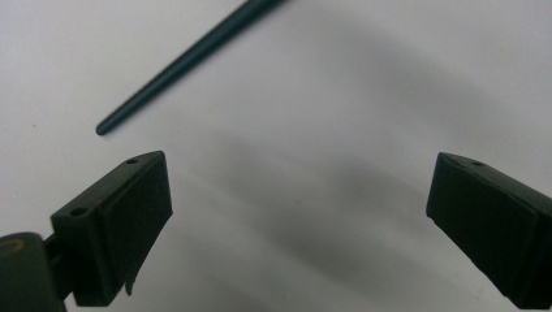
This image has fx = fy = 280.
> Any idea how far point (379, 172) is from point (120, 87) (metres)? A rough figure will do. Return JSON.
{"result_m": 0.12}
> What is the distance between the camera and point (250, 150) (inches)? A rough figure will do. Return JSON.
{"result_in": 5}
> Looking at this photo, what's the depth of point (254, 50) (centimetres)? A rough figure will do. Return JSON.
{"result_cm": 12}
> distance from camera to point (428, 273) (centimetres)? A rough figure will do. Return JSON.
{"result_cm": 13}
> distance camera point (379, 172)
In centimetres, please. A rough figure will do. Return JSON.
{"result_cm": 12}
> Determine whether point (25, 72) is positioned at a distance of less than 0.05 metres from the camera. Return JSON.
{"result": false}
